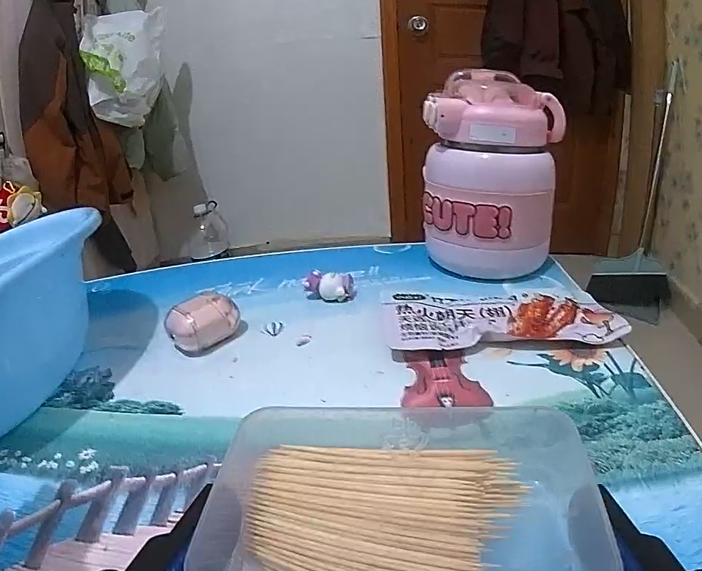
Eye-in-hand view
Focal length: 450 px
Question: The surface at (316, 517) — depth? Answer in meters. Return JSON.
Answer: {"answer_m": 0.098}

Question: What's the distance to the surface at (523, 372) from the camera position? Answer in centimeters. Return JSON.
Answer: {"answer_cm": 22.8}

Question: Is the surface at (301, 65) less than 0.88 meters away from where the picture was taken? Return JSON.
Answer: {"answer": false}

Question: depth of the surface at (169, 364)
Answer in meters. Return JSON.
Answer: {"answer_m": 0.271}

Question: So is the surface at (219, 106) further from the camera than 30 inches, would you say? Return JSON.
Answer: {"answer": true}

